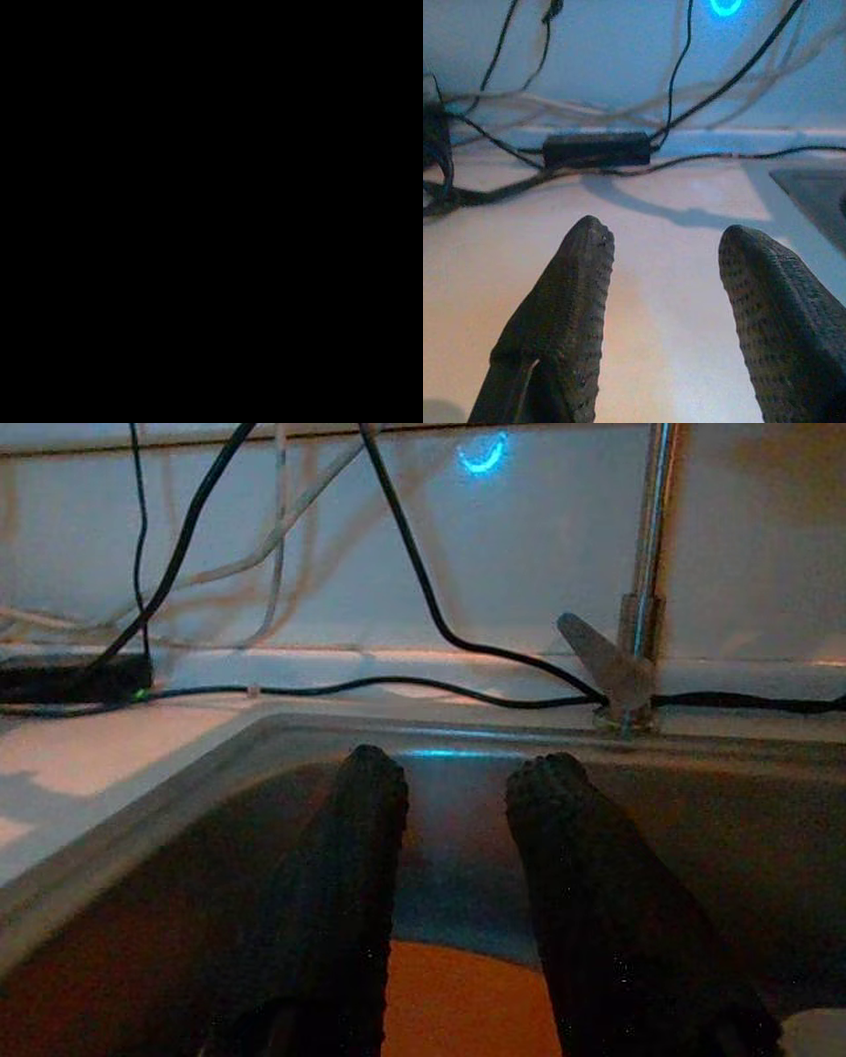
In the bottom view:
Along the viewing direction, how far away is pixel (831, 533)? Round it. approx. 0.34 m
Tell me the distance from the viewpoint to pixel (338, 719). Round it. approx. 0.38 m
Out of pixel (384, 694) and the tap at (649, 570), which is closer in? the tap at (649, 570)
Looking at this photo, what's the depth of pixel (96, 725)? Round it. approx. 0.39 m
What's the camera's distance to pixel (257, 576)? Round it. approx. 0.43 m
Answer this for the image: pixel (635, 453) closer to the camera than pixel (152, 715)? yes
